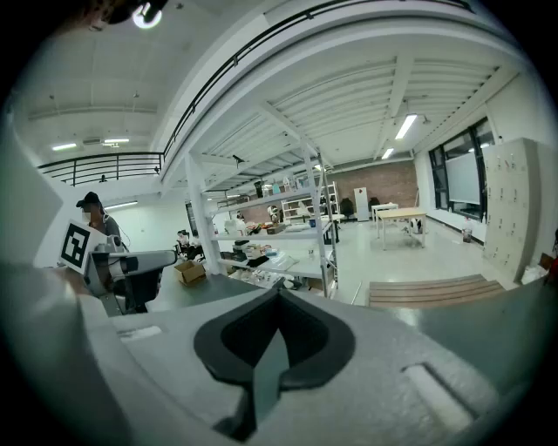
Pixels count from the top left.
What distance is there between point (296, 150) and point (362, 185) in feet? Round it. Answer in JSON.
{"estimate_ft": 17}
Using depth, how far is point (343, 137) from point (288, 229) in feet? Round it. Answer in JSON.
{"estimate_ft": 10}
From where this photo was taken, how far away is point (217, 152) in feet? Round it. Answer in JSON.
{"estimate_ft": 9}
Measure point (205, 131) to point (289, 278), straight line. In feet, please. Round it. Answer in JSON.
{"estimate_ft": 8}
Find which of point (296, 150) and point (205, 131) lies farther from the camera. Answer in JSON.
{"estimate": "point (205, 131)"}
Of point (362, 185) and point (343, 137), is the latter farther from the camera? Answer in JSON.
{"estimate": false}
Is point (288, 229) nearer to the point the photo was taken from than point (289, 278)? Answer in JSON.
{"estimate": true}
